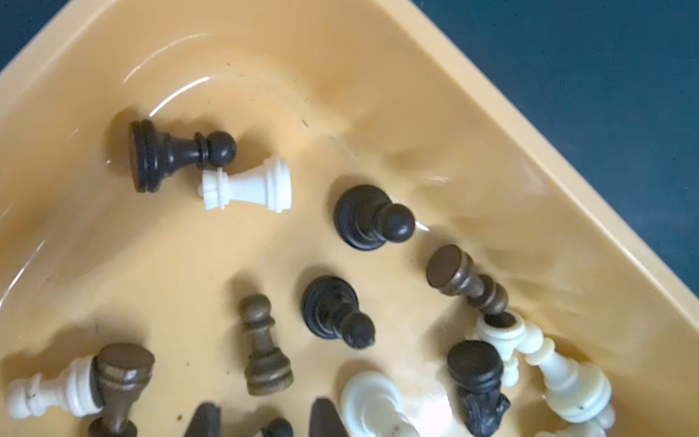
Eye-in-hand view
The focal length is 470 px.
> Tell me: the point at (183, 26) or the point at (289, 126), which is nearer the camera?
The point at (183, 26).
> Please give distance of the point at (180, 331) from the point at (4, 248). Measure in inches.
2.3 inches.
> From where this photo was taken, how far away is the point at (180, 331), in inches?
5.7 inches.
> Which of the two, the point at (224, 416) or the point at (4, 248), is further from the camera?
The point at (224, 416).
